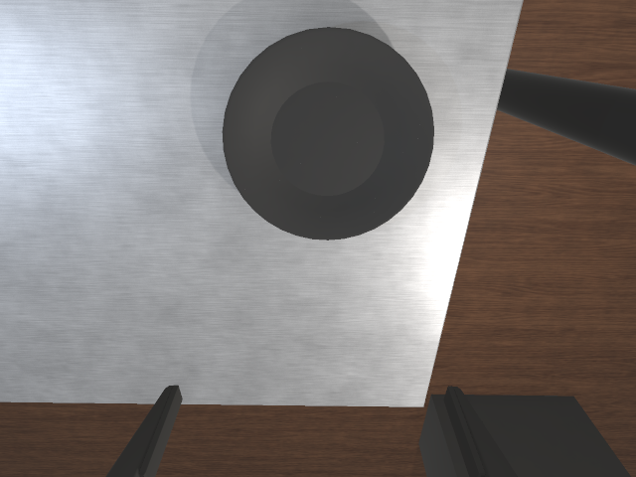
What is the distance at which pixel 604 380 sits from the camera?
173.8 cm

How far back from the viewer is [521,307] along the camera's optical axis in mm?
1519

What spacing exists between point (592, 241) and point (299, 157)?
1.47 metres

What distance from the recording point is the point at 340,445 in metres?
2.01

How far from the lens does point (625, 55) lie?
1.05 m

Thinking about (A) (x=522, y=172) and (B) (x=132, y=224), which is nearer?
(B) (x=132, y=224)

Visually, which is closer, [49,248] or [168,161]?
[168,161]

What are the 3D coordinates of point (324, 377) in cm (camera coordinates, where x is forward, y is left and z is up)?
(50.8, -0.9, -19.7)

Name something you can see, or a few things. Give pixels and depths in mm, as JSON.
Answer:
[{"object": "plate", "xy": [328, 133], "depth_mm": 338}]

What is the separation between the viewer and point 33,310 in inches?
17.71

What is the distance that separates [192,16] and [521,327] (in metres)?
1.72

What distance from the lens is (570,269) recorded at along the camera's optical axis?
142.5cm

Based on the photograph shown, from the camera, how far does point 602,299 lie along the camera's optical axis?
58.95 inches

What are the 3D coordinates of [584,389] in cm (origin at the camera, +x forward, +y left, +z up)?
(177.0, -132.1, -74.5)

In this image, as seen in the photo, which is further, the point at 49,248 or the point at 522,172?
the point at 522,172

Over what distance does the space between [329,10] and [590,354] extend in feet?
6.51

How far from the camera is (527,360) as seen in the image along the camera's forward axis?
5.490 ft

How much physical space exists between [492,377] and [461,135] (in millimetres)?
1737
